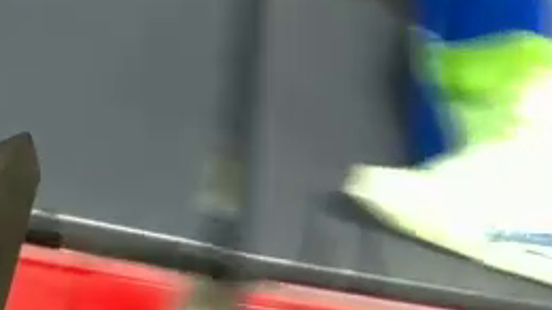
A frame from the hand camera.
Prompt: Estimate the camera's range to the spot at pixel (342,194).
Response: 0.231 m

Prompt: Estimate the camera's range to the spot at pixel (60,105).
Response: 0.215 m

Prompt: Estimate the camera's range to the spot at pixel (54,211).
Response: 0.197 m

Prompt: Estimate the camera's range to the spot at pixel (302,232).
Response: 0.219 m

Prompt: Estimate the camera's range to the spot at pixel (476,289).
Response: 0.224 m

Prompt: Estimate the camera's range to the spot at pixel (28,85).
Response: 0.215 m

